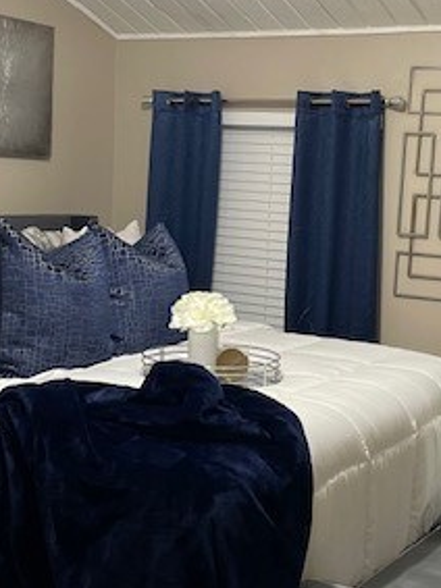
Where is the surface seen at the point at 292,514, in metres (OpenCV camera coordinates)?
(0.17, 0.52, 2.34)

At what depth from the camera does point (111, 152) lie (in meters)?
5.26

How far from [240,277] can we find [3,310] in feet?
6.66

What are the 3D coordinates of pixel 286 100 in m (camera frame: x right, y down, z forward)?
(0.31, -0.92, 4.72)

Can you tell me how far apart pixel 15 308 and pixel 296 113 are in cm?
194

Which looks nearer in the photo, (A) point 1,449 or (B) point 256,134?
(A) point 1,449

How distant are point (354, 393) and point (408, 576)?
1.80ft

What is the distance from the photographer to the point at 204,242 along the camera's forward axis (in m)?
4.96

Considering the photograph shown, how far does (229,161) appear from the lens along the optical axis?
16.5ft

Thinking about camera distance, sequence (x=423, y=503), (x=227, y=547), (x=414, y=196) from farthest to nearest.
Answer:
(x=414, y=196), (x=423, y=503), (x=227, y=547)

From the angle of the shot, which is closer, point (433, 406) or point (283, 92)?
point (433, 406)

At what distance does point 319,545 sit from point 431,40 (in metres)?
2.57

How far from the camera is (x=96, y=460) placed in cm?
231

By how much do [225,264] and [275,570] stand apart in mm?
2975

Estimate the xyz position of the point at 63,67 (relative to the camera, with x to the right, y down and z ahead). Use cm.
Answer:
(-76, -110, 487)

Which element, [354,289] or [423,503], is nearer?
[423,503]

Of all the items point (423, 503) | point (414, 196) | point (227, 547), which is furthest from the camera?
point (414, 196)

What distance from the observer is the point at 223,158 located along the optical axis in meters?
5.04

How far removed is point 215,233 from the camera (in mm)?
4974

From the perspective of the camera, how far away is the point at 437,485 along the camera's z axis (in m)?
3.21

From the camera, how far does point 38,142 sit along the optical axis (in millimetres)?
4759

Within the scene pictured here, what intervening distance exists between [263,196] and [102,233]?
1.34 meters

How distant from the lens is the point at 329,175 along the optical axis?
450 cm
